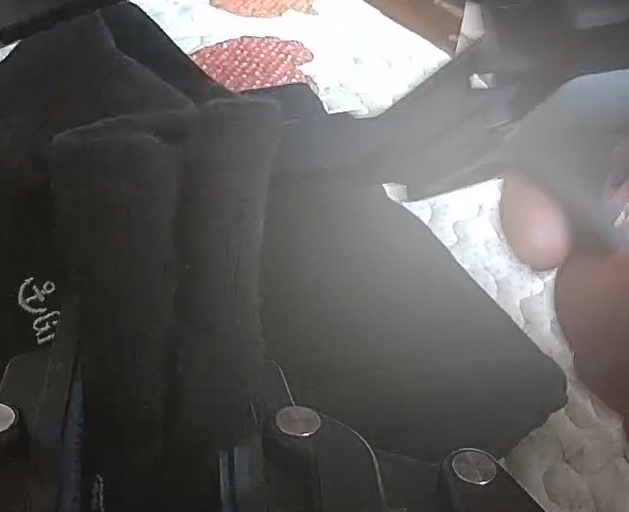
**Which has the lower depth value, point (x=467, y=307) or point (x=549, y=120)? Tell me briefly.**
Point (x=549, y=120), by the look of it.

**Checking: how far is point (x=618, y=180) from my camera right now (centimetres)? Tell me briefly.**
Close to 9 cm.

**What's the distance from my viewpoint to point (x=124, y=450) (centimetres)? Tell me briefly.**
Around 9 cm.

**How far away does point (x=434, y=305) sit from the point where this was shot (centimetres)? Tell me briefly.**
Somewhere near 19 cm.

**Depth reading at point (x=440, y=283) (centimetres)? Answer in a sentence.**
I'd say 19 cm.

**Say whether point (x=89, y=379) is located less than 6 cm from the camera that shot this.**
no

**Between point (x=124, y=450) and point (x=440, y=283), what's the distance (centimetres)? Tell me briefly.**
Around 13 cm.

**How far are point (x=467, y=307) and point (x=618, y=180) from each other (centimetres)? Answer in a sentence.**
It's about 10 cm.

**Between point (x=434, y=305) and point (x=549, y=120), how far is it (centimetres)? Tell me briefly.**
approx 10 cm

